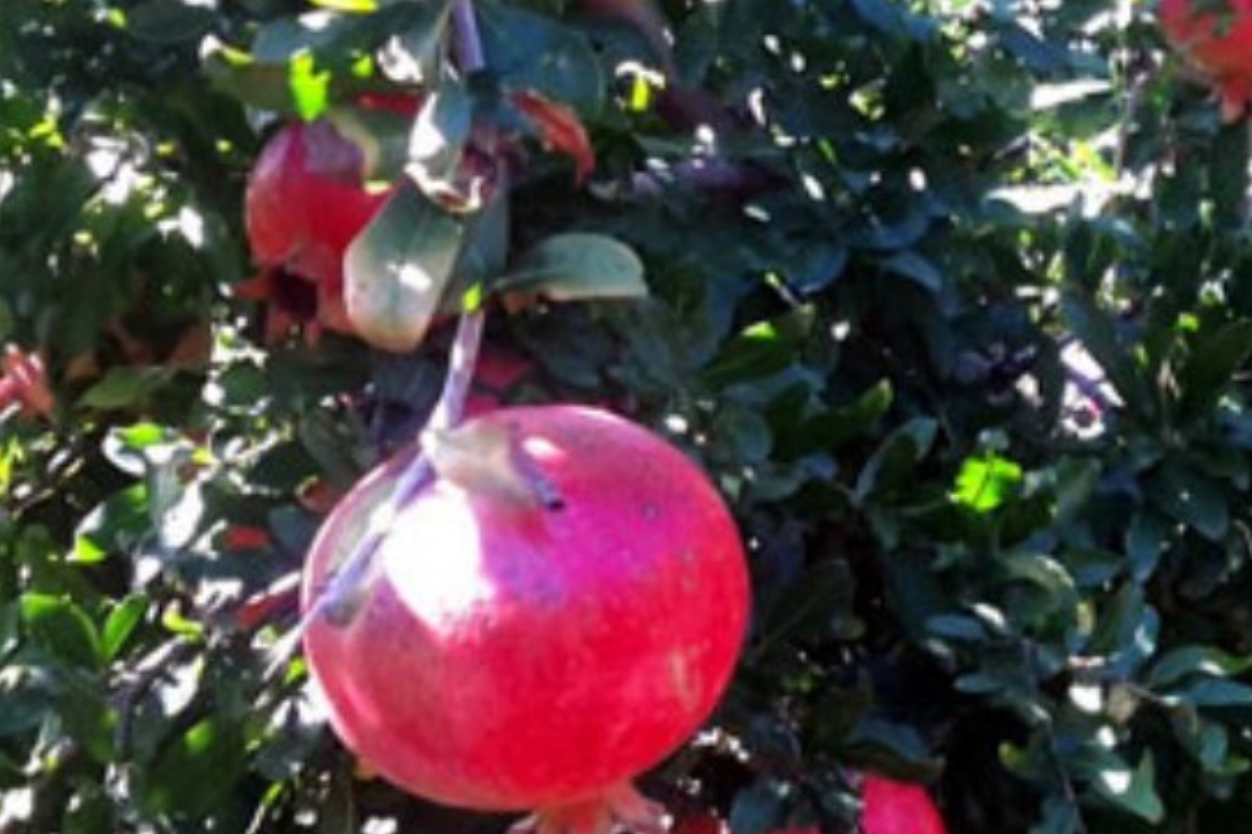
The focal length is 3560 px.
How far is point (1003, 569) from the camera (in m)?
1.064
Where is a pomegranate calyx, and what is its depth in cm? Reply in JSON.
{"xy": [587, 830], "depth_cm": 83.1}
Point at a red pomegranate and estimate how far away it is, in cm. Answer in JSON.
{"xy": [530, 622], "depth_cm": 76.7}
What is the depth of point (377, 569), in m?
0.779
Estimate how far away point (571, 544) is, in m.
0.772
